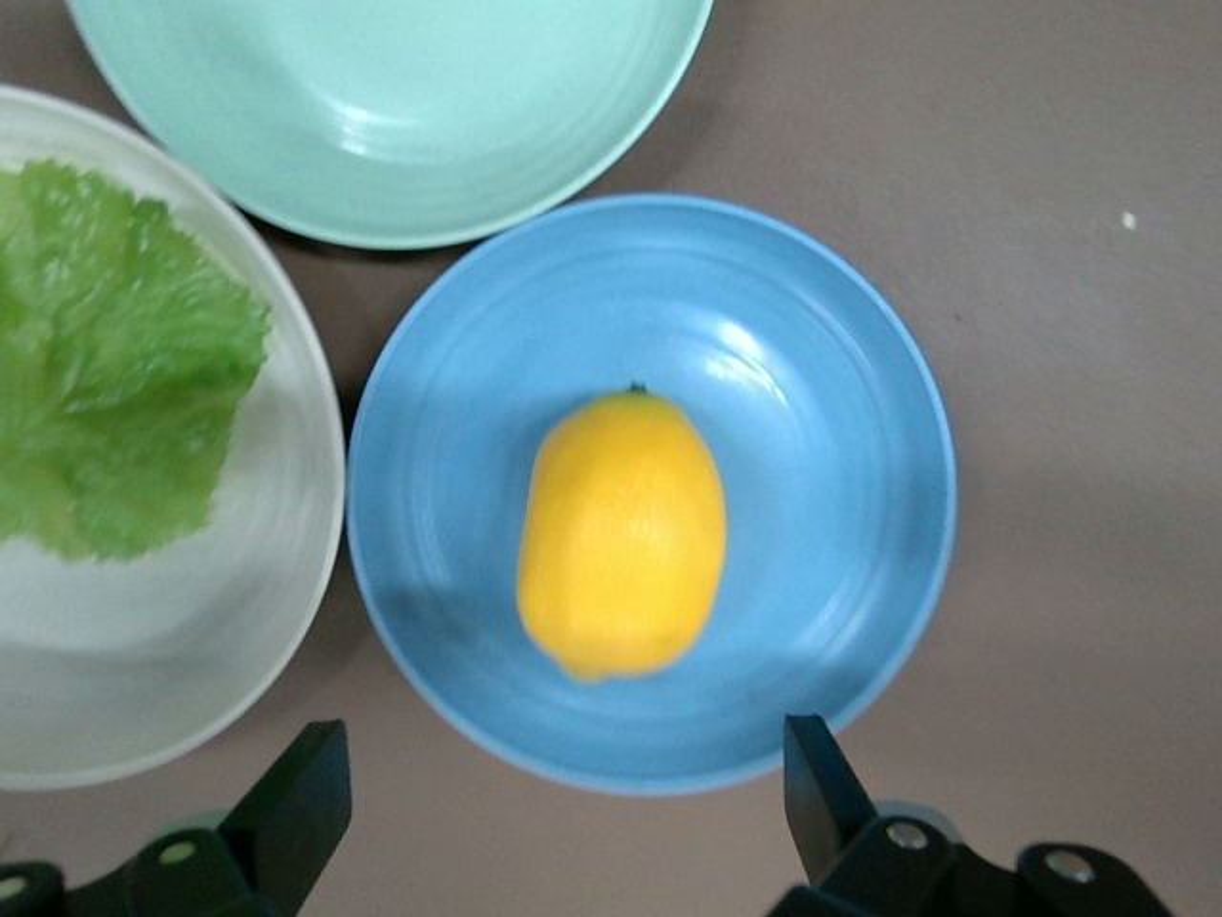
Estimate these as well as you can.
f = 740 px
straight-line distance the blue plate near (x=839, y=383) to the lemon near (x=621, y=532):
94 mm.
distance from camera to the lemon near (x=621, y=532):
202 mm.
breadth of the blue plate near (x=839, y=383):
194 mm.
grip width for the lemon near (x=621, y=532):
58 mm.
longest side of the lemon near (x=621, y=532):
84 mm.
